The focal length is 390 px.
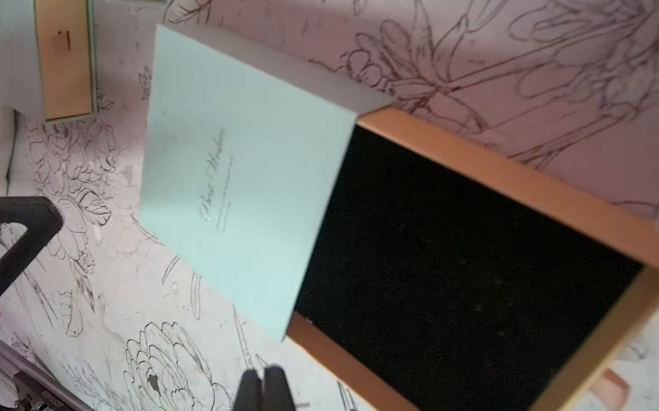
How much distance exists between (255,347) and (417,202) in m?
0.14

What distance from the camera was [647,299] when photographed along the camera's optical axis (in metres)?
0.10

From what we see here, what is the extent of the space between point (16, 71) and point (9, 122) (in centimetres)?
12.2

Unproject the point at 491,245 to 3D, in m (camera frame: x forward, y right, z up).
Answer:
(0.125, 0.045, -0.010)

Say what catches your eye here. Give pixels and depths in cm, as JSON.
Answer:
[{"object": "jewelry box", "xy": [244, 183], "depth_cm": 14.4}, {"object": "drawer", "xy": [466, 286], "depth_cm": 13.3}]

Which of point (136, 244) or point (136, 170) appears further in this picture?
point (136, 244)

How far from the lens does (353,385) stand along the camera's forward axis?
0.506ft

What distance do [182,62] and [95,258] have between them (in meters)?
0.22

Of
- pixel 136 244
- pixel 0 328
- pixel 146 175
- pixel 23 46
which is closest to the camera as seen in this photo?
pixel 146 175

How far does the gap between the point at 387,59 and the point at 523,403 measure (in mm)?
111

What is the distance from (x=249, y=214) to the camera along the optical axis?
147mm

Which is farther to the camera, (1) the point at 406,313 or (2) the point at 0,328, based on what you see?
(2) the point at 0,328

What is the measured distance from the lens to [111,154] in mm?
241

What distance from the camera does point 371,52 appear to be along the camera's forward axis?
14.5cm

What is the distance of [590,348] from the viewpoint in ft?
0.39

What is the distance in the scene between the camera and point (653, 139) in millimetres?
120

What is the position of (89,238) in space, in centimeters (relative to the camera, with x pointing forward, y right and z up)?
(28.6, -19.1, -2.5)

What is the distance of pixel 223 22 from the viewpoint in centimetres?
17.0
